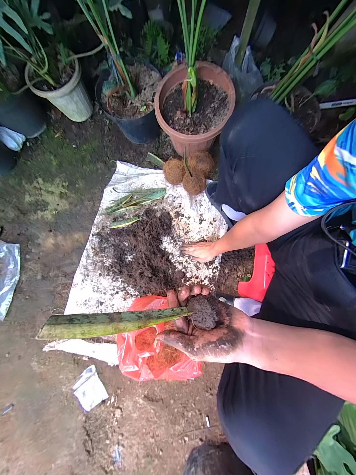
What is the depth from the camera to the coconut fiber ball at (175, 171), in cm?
72.1
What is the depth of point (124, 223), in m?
0.722
